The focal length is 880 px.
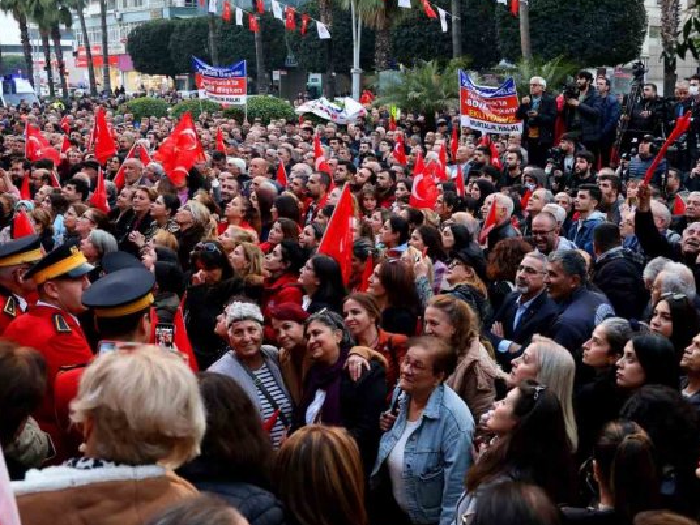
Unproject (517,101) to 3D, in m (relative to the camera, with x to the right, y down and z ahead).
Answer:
(2.68, -2.57, 13.92)

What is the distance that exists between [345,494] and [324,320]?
169 cm

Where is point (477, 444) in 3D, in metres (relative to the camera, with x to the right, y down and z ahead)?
(0.62, 0.88, 4.29)

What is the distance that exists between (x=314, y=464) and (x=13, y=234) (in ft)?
19.4

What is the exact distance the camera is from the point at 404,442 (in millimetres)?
4032

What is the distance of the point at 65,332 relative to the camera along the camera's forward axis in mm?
4134

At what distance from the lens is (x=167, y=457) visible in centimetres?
250

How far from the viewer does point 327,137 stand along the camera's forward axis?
19069 mm

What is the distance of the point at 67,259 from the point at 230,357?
3.08 feet

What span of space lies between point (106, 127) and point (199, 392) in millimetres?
11971

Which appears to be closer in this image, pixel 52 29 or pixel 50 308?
pixel 50 308

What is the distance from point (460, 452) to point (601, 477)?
709 millimetres

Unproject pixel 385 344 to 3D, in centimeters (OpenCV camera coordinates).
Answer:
(21, 48, 520)

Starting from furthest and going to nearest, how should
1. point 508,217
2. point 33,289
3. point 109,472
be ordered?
point 508,217
point 33,289
point 109,472

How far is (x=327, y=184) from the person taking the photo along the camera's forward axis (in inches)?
414

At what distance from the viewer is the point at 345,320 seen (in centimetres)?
513

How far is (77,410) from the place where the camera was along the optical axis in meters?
2.51

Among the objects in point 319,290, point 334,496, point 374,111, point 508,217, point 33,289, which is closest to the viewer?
point 334,496

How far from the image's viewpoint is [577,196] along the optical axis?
8617mm

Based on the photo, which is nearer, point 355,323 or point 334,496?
point 334,496

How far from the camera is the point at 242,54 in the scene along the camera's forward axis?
170ft

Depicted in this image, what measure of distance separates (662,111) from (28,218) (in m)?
9.78

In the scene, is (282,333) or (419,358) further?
(282,333)
